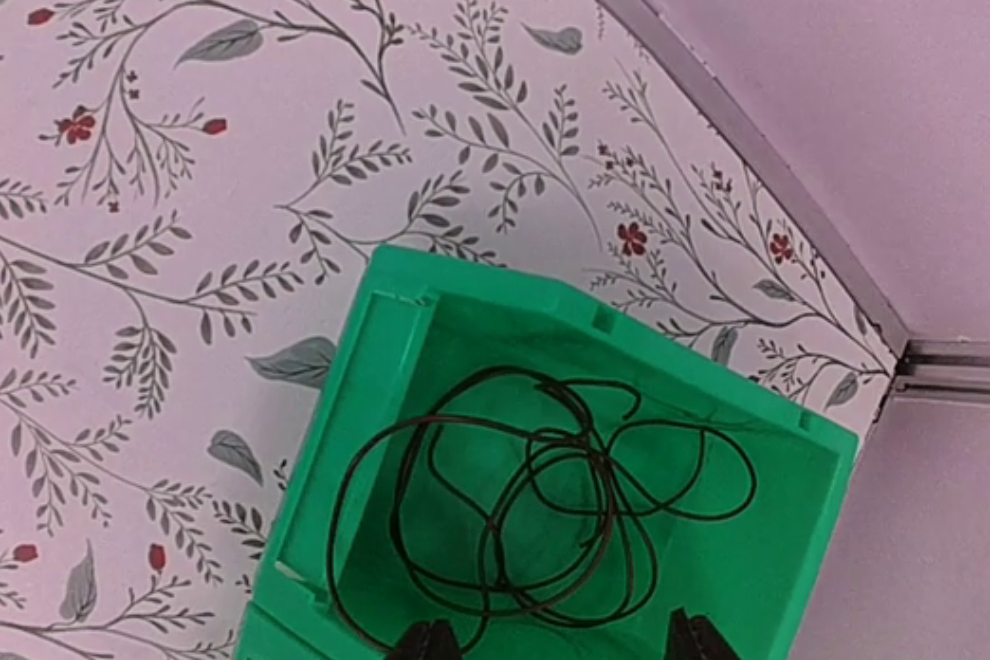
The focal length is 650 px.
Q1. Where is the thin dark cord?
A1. Inside the green bin

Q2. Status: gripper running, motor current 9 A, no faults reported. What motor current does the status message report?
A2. The reported motor current is 9 A.

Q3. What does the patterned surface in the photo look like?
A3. It is a pale pinkish surface printed with grey leafy branches and small red flowers.

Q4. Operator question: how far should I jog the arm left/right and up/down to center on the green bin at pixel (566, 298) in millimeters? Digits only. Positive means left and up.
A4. (-4, +20)

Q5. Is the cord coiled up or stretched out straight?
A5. Loosely coiled up

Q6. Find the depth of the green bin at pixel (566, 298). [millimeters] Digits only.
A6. 169

